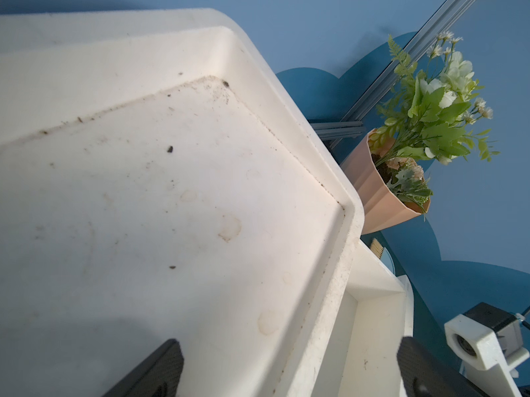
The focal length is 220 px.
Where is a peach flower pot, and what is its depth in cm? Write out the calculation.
Location: (388, 212)
Edges: (363, 139), (392, 225)
Size in the image = √((392 − 363)² + (225 − 139)²) = 91 px
Real size ≈ 17.6 cm
Depth = focal length × real size / size in the image = 220 × 17.6 / 91 = 42.5 cm
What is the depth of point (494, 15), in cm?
43.7
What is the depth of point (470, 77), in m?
0.355
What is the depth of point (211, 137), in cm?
15.8
